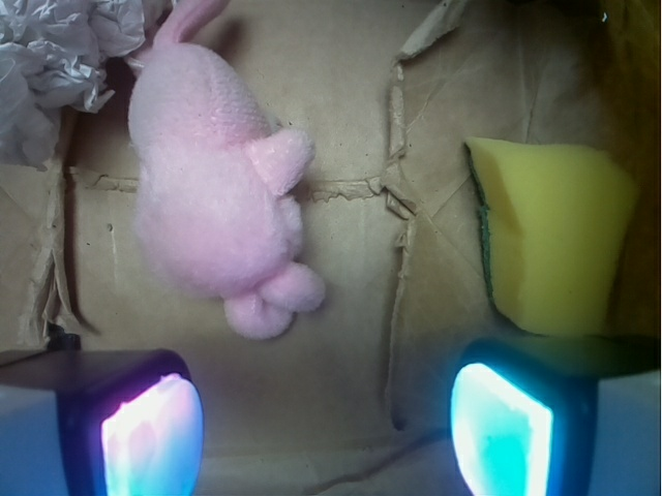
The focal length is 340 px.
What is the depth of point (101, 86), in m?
0.09
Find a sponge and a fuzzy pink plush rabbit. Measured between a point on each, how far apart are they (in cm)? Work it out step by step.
Sponge: at (560, 202), depth ~ 9.1 cm
Fuzzy pink plush rabbit: at (219, 217), depth ~ 7.5 cm
Difference in the image plane ~ 9.0 cm
Depth difference = 9.1 - 7.5 = 1.6 cm
Distance = sqrt(difference in the image plane**2 + depth difference**2) = sqrt(9.0**2 + 1.6**2) = 9.1 cm
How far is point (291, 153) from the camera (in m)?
0.08
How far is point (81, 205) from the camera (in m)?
0.11
